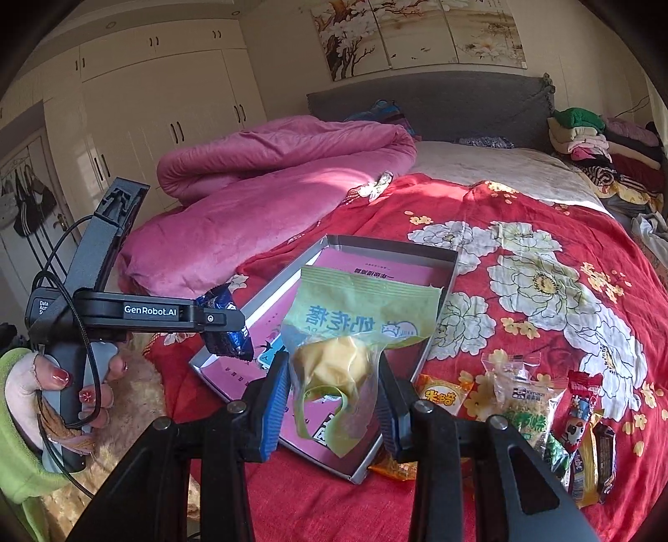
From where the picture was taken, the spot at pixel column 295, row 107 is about 2202 mm away.
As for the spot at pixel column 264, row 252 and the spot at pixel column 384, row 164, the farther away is the spot at pixel column 384, row 164.
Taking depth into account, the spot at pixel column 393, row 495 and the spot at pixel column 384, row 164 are 836 mm apart.
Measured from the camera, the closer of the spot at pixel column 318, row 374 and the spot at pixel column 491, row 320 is the spot at pixel column 318, row 374.
